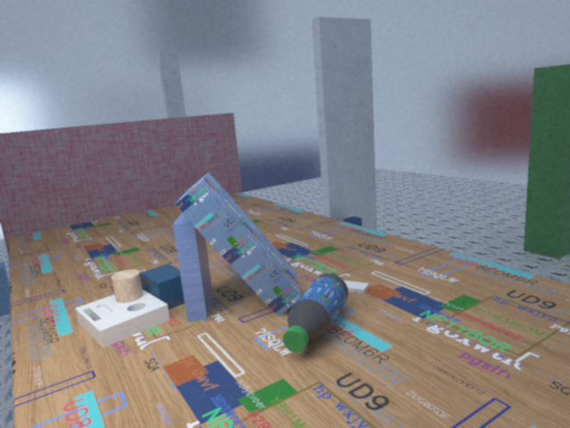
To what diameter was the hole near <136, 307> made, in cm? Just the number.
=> 2.8
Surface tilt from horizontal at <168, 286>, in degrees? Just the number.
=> 90
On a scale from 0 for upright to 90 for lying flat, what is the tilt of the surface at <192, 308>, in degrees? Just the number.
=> 0
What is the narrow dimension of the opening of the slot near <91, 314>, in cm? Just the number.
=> 1.1
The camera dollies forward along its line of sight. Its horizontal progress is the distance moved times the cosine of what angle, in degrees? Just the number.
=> 14
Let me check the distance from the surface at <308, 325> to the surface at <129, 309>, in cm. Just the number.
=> 30.4
